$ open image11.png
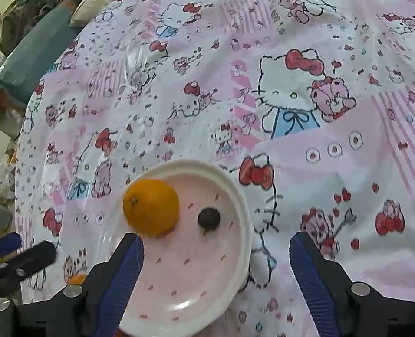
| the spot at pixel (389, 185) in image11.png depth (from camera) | 19.5 centimetres |
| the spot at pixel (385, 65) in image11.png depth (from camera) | 22.3 centimetres |
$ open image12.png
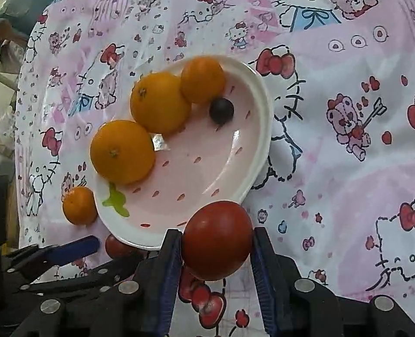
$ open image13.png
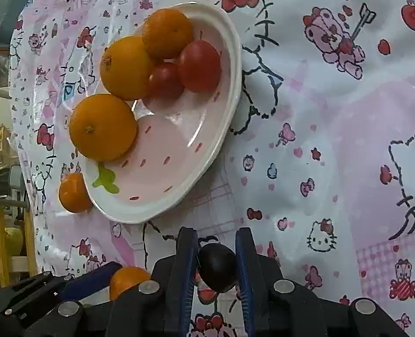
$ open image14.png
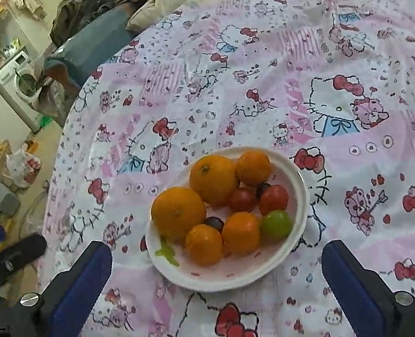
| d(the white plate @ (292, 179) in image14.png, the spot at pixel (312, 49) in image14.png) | 30.7 centimetres |
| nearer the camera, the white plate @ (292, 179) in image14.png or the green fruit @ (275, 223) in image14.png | the green fruit |
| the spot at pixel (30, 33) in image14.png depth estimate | 225.6 centimetres |
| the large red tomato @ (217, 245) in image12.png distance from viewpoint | 10.5 centimetres |
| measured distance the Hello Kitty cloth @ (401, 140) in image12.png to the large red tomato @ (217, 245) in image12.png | 16.3 centimetres |
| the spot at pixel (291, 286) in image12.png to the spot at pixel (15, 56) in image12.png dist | 99.2 centimetres |
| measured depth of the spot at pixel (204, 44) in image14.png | 58.7 centimetres |
